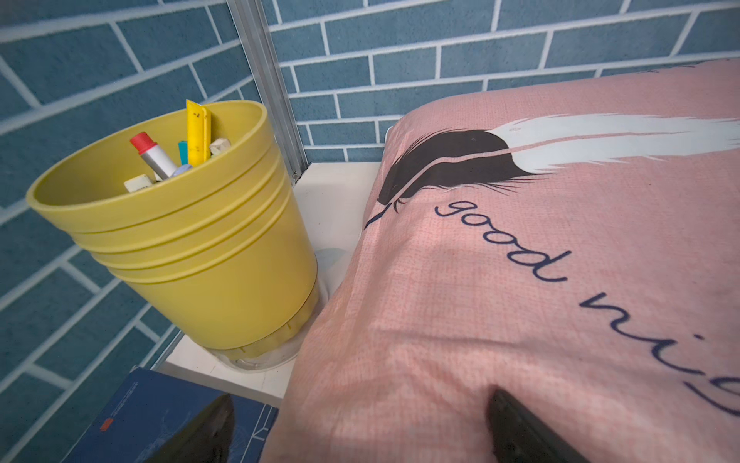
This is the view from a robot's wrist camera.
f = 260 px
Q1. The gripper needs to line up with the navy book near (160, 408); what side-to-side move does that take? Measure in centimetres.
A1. 17.1 cm to the left, more or less.

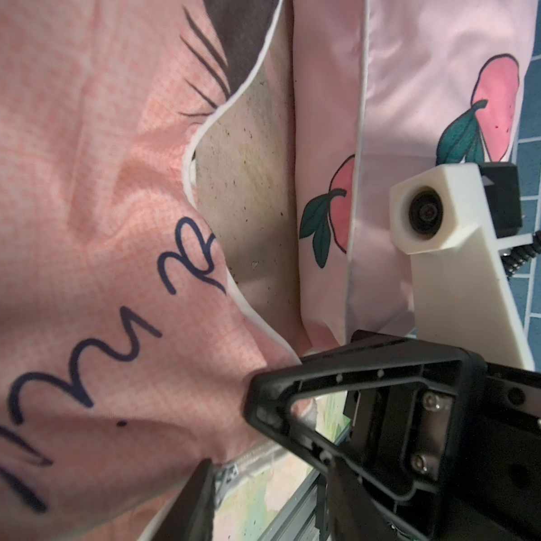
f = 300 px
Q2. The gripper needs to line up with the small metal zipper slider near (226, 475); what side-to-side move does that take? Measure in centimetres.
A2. 1.7 cm to the left, more or less.

